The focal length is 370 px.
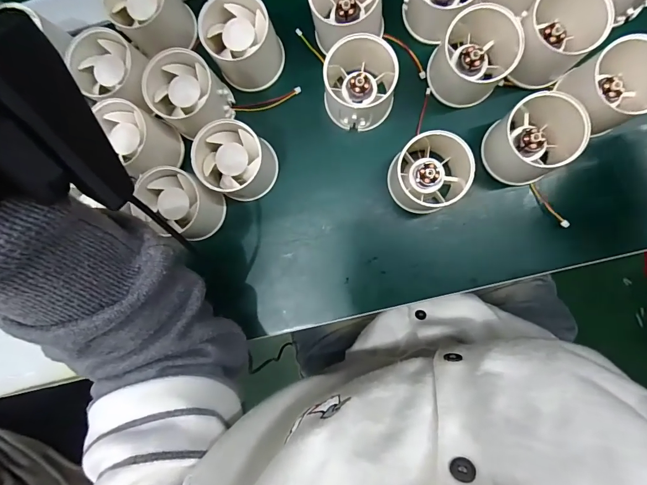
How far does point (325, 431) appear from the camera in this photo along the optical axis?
0.695 feet

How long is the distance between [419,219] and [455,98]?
101 mm

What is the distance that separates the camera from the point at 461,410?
219 millimetres

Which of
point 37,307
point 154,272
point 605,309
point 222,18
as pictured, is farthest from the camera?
point 605,309

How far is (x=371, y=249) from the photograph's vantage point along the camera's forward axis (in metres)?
0.309

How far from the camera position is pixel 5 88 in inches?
4.64

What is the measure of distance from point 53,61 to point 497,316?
436 mm

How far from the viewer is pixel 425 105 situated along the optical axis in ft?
0.991

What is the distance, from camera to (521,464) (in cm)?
18.2

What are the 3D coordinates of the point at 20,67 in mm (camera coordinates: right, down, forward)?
(-98, -57, 121)

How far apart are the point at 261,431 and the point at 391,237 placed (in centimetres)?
17.3

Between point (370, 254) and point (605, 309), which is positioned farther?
point (605, 309)

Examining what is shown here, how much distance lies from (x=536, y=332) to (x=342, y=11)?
0.371 metres

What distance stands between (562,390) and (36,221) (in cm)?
27.5

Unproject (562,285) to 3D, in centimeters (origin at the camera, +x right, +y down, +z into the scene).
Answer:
(70.4, 12.6, 109.9)

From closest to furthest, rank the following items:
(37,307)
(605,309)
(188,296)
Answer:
1. (37,307)
2. (188,296)
3. (605,309)

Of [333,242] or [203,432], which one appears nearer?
[203,432]

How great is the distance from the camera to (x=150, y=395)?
0.723 feet

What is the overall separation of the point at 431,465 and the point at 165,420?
0.151 m

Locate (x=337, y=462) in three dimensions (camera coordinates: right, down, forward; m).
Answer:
(0.007, 0.117, 0.198)

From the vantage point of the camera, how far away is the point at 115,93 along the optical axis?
0.910 ft

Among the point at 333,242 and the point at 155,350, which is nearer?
the point at 155,350

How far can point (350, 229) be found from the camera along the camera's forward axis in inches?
12.17
